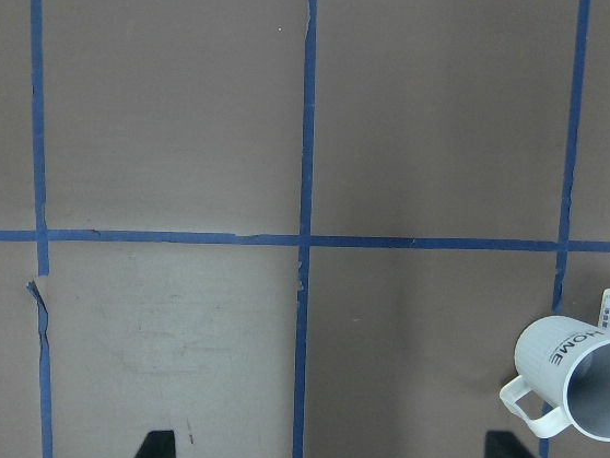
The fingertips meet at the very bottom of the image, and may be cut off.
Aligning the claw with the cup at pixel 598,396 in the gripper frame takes 26.1 cm right and 9.3 cm down.
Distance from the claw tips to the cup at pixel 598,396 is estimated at 39.5 cm.
